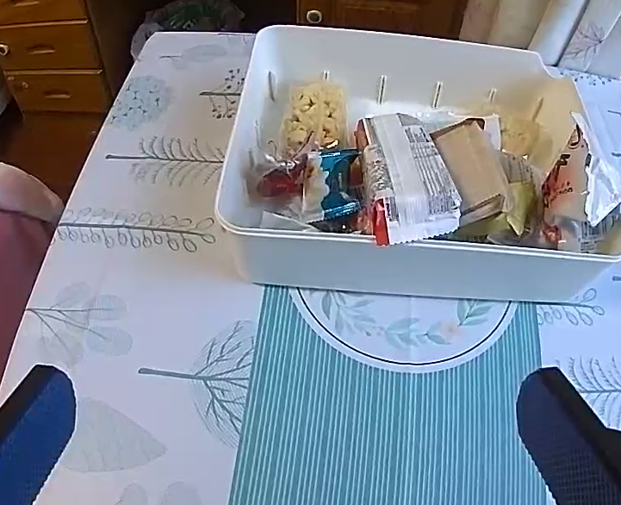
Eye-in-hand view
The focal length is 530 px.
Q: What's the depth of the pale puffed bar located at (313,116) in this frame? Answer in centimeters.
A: 49.6 centimeters from the camera.
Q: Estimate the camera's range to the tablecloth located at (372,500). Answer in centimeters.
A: It's roughly 34.4 centimeters from the lens.
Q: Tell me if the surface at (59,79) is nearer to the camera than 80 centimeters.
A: Nope.
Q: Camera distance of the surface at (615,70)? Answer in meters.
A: I'd estimate 0.596 meters.
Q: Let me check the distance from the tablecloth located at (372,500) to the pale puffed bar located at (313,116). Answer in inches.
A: Roughly 13.5 inches.
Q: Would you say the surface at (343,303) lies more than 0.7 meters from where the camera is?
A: Nope.
